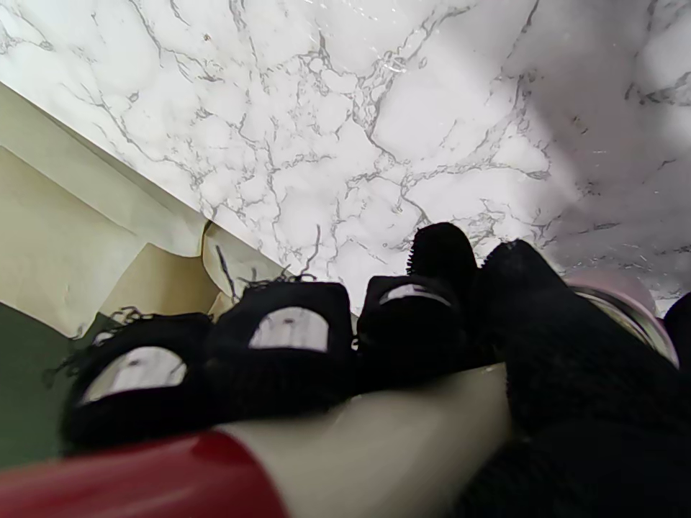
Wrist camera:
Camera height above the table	22.6 cm.
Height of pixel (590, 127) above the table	0.0 cm.
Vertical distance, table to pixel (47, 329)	16.3 cm.
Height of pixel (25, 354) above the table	19.5 cm.
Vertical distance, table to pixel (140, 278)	6.0 cm.
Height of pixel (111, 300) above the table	10.2 cm.
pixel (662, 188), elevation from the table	0.0 cm.
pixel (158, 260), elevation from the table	2.5 cm.
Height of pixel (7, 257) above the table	11.4 cm.
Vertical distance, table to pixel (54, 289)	12.2 cm.
